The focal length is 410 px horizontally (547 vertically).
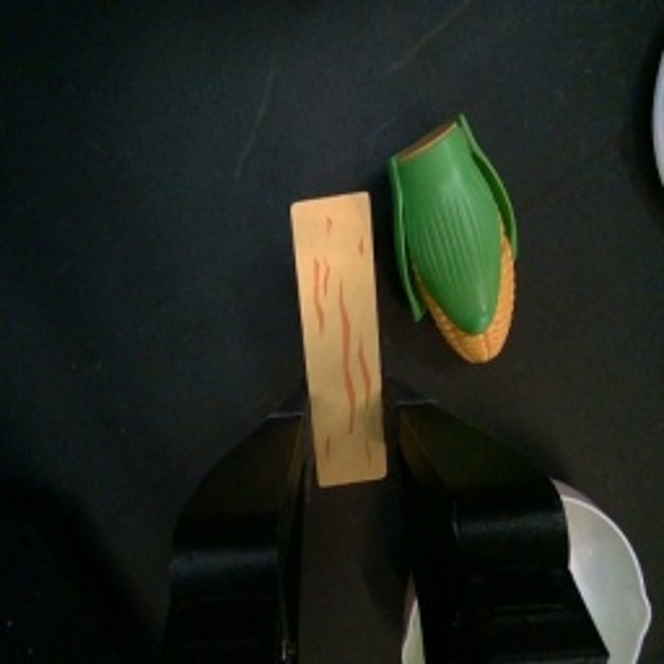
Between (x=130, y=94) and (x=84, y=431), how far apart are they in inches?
4.88

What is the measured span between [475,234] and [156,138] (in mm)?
140

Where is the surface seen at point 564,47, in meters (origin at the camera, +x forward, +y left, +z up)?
(0.177, -0.102, 0.095)

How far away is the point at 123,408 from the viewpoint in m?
0.200

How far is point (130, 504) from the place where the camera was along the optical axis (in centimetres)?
21.0

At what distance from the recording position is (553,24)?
0.176 meters

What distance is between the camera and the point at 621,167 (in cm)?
18.6

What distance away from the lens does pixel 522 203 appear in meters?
0.188

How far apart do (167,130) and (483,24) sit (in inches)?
5.62

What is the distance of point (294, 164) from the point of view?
0.597 ft

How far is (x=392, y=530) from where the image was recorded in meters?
0.215

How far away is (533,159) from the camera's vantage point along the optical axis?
185 mm

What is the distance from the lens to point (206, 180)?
0.182 m

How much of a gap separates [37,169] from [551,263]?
239 millimetres

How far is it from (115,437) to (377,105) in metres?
0.174

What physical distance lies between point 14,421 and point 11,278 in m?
0.054

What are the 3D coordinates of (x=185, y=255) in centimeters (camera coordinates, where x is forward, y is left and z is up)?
(18.8, 6.8, 2.8)

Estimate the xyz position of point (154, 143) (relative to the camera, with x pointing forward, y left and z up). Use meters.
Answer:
(0.180, 0.080, 0.064)
